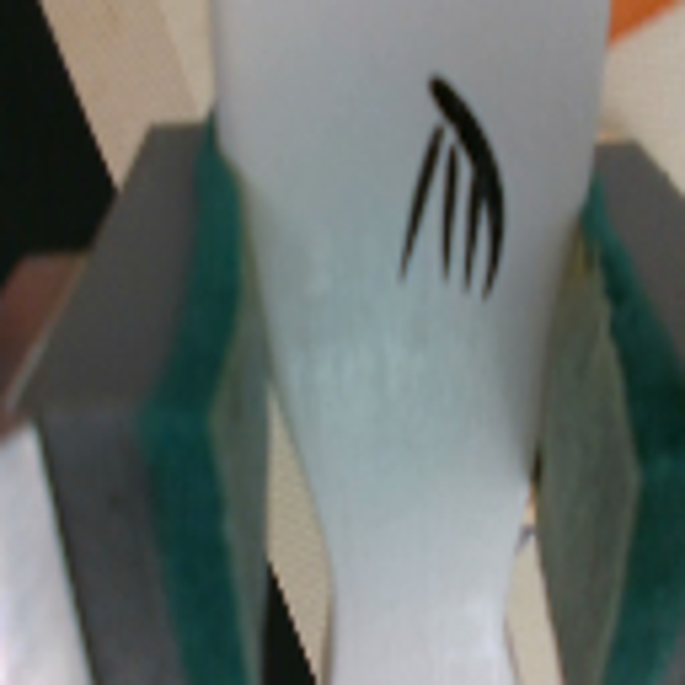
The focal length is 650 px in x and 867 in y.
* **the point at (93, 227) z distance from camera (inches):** 10.1
